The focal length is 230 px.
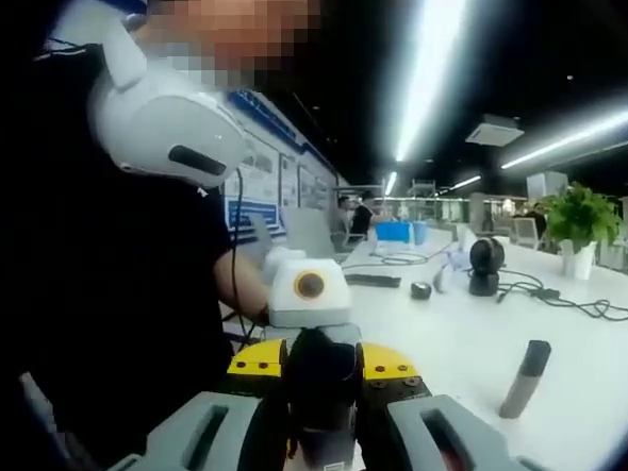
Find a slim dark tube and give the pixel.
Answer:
(525,377)

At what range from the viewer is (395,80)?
211.7cm

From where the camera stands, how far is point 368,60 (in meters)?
1.843

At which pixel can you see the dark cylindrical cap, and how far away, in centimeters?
[323,383], 7.5 centimeters

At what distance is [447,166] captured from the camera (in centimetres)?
445.9

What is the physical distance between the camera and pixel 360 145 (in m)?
4.387

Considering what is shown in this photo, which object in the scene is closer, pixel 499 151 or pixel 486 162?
pixel 499 151

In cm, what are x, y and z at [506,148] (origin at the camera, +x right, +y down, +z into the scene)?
(367.9, -172.3, 292.4)

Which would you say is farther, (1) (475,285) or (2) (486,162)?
(2) (486,162)

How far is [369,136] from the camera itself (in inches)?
153.23

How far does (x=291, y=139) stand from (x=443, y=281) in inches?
126.04

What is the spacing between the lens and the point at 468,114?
7.984 ft

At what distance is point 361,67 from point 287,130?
1.457 meters

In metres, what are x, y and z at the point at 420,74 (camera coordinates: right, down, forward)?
(1.191, -1.873, 1.891)

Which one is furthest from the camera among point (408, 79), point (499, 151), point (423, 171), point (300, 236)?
point (423, 171)

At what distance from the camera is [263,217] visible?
2.432m

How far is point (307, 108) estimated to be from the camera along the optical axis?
3095mm

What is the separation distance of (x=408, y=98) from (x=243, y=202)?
2.487m

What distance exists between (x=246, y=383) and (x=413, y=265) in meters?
0.816
